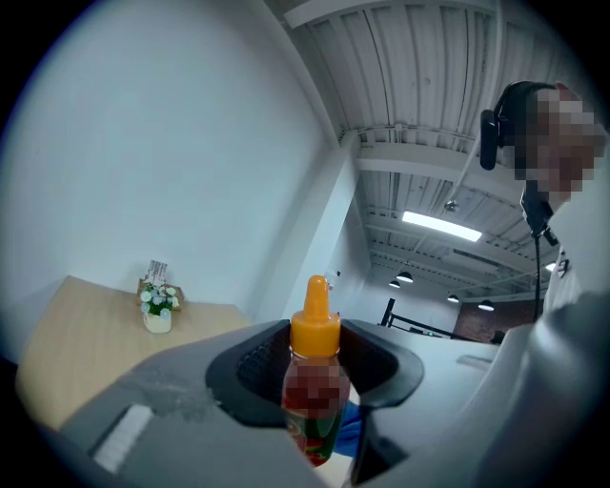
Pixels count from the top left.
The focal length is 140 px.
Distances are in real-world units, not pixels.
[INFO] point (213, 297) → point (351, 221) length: 2.6 m
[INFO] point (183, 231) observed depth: 0.6 m
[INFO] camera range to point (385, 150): 1.5 m
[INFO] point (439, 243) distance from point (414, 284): 1.9 m
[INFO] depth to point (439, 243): 2.5 m
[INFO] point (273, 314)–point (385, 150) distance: 2.2 m
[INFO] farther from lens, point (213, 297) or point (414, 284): Point (414, 284)
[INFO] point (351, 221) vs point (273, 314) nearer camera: Point (273, 314)
